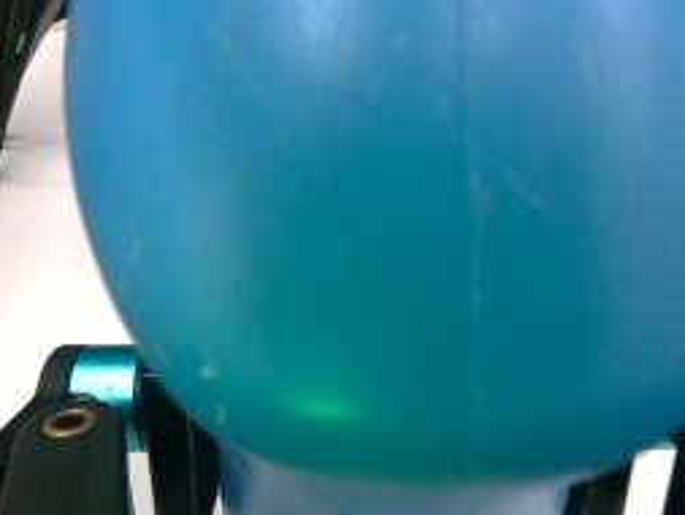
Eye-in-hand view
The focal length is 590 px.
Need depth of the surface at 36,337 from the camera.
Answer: Around 25.7 cm.
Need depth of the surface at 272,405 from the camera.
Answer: Around 5.2 cm.
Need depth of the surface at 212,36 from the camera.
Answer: Around 4.6 cm.
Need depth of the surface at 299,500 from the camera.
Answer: Around 6.4 cm.
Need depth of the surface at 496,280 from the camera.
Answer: Around 4.8 cm.
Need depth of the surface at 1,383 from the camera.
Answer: Around 23.8 cm.
